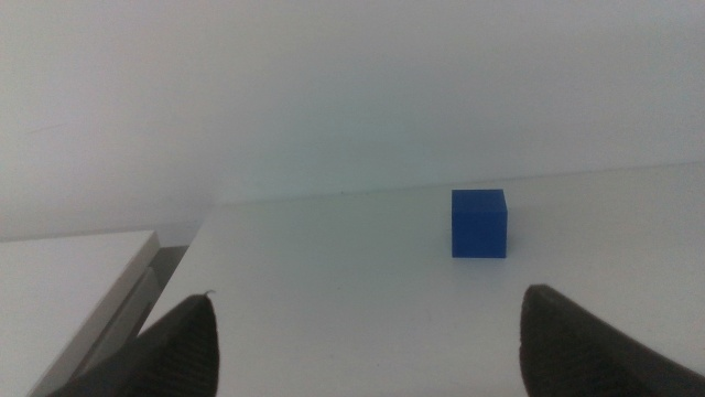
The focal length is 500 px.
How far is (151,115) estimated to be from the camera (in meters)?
0.626

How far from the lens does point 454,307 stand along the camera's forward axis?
0.427m

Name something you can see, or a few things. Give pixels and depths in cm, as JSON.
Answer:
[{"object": "blue cube", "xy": [479, 223], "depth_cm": 47.1}]

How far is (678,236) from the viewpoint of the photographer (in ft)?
1.593

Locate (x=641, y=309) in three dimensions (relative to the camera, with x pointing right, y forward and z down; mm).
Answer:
(224, 396, 85)

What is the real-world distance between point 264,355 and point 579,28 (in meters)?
0.492

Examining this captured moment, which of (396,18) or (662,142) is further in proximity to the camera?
(662,142)

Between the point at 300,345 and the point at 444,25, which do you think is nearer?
the point at 300,345

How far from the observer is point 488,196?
0.496 m

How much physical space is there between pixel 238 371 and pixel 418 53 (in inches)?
15.80

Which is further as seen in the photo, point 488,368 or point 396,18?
point 396,18

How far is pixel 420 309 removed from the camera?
0.429m

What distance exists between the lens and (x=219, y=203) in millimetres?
676

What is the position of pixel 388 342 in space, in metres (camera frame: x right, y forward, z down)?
(0.024, 0.397, 0.112)

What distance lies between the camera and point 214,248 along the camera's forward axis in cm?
56.9

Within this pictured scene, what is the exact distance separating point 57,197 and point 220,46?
314mm

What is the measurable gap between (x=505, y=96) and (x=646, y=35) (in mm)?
168

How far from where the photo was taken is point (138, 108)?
0.622 metres
